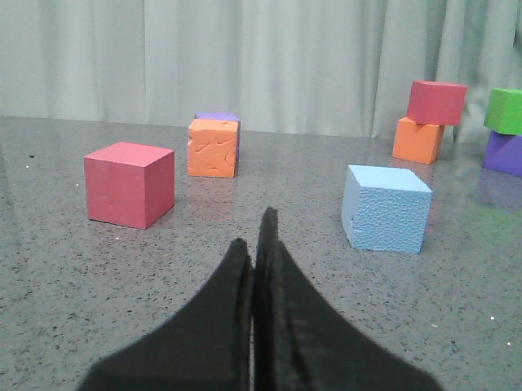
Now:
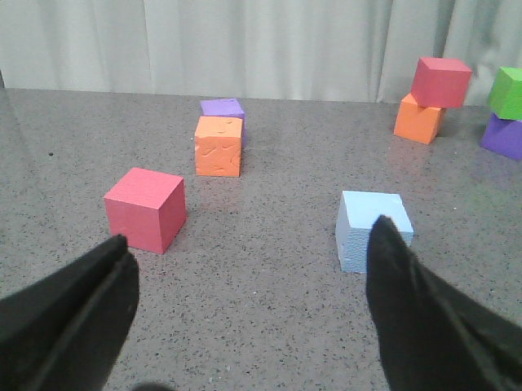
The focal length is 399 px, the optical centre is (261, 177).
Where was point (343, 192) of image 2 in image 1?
[349, 166]
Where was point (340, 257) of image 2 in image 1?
[349, 235]
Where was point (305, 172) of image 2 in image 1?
[304, 177]
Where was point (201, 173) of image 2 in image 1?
[192, 173]
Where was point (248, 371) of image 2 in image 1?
hidden
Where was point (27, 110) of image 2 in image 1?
[13, 129]
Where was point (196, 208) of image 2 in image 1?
[186, 198]
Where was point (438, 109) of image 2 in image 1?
[436, 126]
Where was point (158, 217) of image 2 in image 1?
[144, 178]
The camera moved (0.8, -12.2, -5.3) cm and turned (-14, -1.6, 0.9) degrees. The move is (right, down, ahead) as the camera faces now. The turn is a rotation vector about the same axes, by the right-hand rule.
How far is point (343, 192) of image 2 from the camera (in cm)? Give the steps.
Match in image 1: (349, 166)
Lens distortion: small
Corrected for the turn = (349, 166) rotated by (14, 1.6, -0.9) degrees = (363, 64)
Shift in y = 64 − 192 = -128 px
Pixels from centre = 64 − 177 = -113 px
Depth = (focal length × move down − pixels from centre × move ahead) / shift = (399 × (-12.2) − (-113) × (-5.3)) / (-128) = (-4867.8 − 598.9) / (-128) = -5466.7 / (-128) = 42.7 cm
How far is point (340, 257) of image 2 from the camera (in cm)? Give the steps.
Match in image 1: (349, 235)
Lens distortion: small
Corrected for the turn = (349, 235) rotated by (14, 1.6, -0.9) degrees = (360, 136)
Shift in y = 136 − 257 = -121 px
Pixels from centre = 136 − 177 = -41 px
Depth = (focal length × move down − pixels from centre × move ahead) / shift = (399 × (-12.2) − (-41) × (-5.3)) / (-121) = (-4867.8 − 217.3) / (-121) = -5085.1 / (-121) = 42.0 cm
